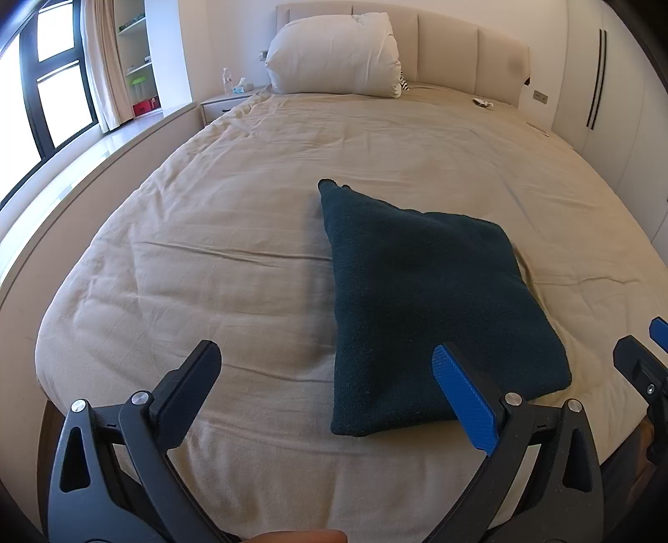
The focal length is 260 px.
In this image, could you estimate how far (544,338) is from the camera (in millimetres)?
221

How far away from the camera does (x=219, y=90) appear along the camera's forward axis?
1.457 meters

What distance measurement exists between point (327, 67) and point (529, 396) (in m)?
1.298

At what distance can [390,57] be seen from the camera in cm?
85.0

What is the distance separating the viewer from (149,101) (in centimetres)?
139.4

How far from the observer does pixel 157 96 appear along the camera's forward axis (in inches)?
56.22

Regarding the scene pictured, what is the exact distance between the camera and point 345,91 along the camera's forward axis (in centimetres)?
98.2

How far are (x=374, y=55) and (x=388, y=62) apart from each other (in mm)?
71

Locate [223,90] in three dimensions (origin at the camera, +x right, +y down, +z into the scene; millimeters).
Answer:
(-794, -1388, 1493)

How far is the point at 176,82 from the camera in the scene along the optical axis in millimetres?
1301

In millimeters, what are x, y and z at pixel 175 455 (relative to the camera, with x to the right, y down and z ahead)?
(-152, 182, 176)

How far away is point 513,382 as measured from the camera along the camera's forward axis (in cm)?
19.7

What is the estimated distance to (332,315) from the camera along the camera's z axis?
0.296 m

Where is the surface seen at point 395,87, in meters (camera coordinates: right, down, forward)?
(0.305, -0.844, 0.934)
